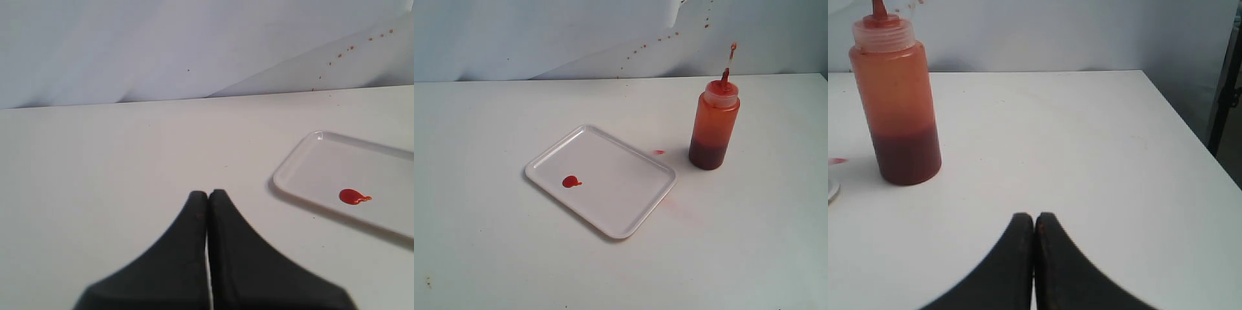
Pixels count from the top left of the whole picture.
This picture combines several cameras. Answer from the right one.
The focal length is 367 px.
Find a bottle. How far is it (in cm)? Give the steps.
Pixel: (899, 103)
Endpoints: (860, 97), (929, 78)
Size in the image = √((929 − 860)² + (97 − 78)²) = 72 px
Actual size ≈ 6.9 cm
Distance = focal length × actual size / size in the image = 367 × 6.9 / 72 = 35.2 cm
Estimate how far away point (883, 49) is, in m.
0.340
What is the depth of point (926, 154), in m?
0.411
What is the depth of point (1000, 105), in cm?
58.9
